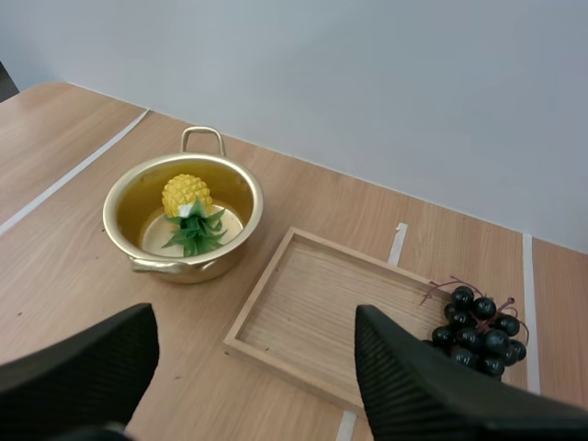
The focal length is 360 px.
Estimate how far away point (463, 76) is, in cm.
37.8
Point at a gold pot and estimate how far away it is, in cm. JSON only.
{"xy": [133, 201], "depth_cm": 40.7}
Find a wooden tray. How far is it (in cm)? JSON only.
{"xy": [295, 323], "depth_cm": 36.9}
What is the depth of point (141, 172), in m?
0.407
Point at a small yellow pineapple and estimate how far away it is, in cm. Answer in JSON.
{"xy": [182, 188], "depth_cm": 40.6}
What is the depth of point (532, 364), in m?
0.370
